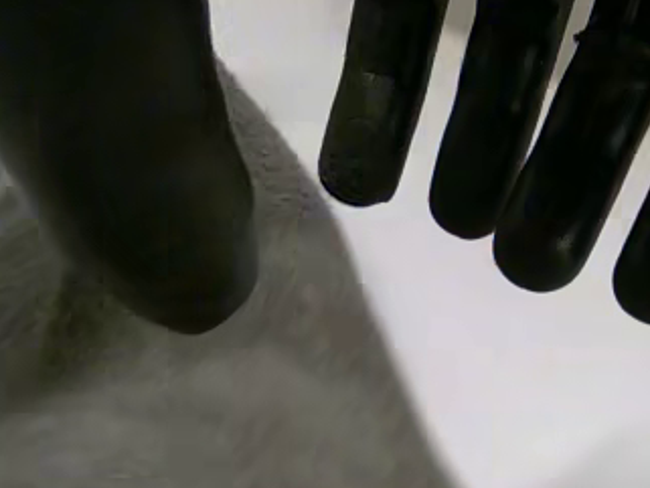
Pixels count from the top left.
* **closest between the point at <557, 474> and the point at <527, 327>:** The point at <557, 474>.
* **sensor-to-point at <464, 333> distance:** 0.426 meters.
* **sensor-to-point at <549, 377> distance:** 0.404 meters.
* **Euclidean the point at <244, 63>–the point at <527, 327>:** 0.480 meters.
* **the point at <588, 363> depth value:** 0.419 meters.
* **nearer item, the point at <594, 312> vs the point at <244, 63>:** The point at <594, 312>.
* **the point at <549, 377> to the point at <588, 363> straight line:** 0.030 meters.
